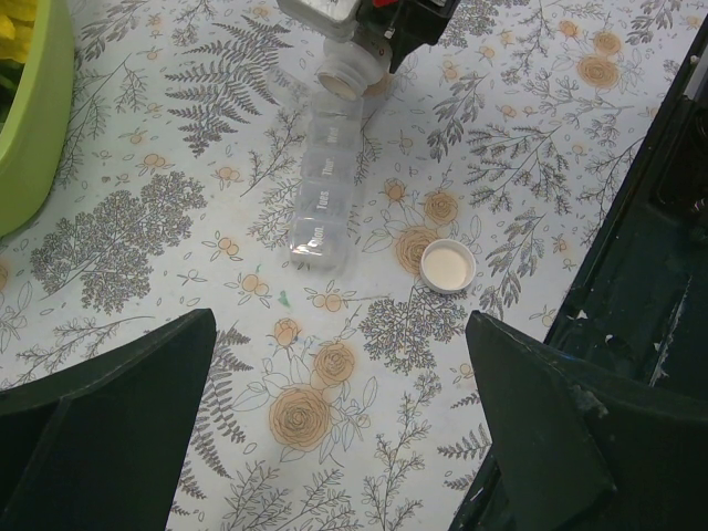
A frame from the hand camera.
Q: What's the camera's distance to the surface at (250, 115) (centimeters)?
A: 36 cm
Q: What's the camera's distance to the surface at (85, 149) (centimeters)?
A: 34 cm
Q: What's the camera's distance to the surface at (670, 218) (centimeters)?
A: 35 cm
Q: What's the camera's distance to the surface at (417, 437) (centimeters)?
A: 28 cm
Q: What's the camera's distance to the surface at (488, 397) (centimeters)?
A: 13 cm
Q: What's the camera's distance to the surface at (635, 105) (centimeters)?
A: 39 cm
